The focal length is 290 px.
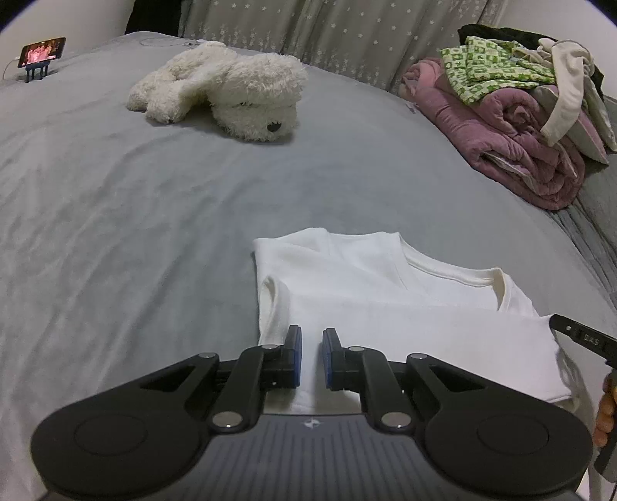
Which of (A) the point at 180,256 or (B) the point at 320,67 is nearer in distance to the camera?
(A) the point at 180,256

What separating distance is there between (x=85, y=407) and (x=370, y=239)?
23.9cm

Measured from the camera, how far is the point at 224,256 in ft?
0.660

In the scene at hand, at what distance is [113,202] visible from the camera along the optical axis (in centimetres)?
19.7

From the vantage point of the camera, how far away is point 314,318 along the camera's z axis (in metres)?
0.175

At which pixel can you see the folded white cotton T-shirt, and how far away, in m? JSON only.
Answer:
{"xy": [385, 304], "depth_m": 0.202}

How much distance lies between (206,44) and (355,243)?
1.499 feet

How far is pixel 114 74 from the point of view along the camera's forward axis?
1.402ft

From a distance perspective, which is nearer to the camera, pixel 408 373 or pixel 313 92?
pixel 408 373

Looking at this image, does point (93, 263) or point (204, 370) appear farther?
point (93, 263)

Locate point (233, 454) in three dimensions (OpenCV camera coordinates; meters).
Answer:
(-0.015, 0.038, 0.047)

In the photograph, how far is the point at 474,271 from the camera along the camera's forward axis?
0.285 m

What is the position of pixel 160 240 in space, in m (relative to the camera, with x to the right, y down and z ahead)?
(-0.110, -0.019, 0.189)

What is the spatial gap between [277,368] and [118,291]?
0.125 meters

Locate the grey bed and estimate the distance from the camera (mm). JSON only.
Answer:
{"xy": [135, 215], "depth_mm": 196}

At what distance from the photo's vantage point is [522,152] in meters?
0.638

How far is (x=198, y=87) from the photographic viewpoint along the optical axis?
287 mm

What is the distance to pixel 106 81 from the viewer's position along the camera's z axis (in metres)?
0.386

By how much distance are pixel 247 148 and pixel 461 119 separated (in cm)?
76.0
